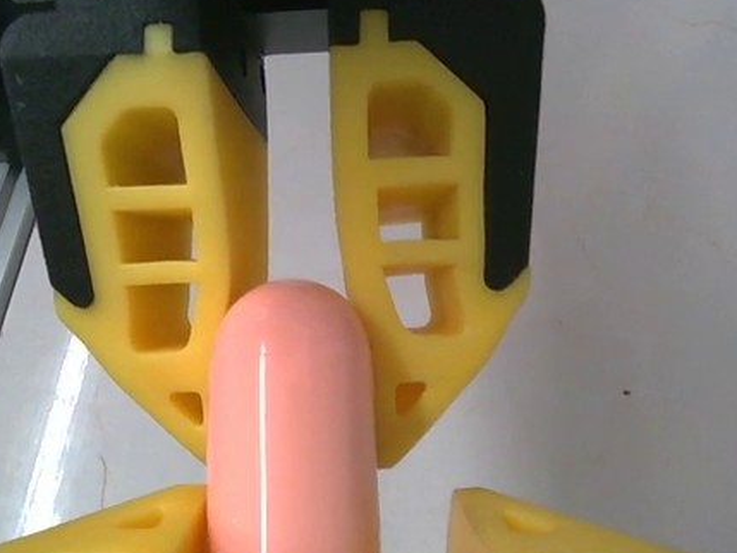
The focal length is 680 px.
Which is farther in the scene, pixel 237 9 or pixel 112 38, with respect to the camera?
pixel 237 9

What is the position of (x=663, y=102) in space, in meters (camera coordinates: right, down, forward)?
(0.187, -0.111, 0.438)

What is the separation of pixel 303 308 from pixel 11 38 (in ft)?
0.17

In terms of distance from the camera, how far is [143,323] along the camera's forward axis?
0.10 meters

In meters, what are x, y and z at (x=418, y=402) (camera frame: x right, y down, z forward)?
(0.007, 0.018, 0.097)

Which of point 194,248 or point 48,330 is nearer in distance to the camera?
point 194,248

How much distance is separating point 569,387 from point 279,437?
281 millimetres

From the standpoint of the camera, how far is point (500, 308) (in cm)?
9.4

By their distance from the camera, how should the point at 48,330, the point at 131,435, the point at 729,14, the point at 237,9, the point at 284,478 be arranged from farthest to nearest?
the point at 729,14, the point at 48,330, the point at 131,435, the point at 237,9, the point at 284,478

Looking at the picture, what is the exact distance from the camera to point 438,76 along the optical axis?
0.282 ft

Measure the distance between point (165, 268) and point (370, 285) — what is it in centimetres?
2.8

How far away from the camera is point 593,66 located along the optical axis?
449 millimetres

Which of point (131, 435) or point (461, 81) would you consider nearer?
point (461, 81)

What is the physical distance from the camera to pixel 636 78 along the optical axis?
1.466 ft

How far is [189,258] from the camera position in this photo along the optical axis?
0.318ft

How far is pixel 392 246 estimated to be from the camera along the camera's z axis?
0.299ft

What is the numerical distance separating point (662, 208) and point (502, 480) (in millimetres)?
190

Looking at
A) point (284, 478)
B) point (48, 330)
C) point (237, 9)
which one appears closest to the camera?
point (284, 478)

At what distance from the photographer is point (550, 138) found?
0.41m

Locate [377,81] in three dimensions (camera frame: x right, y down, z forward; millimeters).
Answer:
(1, -25, 86)

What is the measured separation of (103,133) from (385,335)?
0.152 ft

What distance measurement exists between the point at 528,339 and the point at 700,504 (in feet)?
0.34

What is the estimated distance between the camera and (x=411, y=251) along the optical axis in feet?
0.30
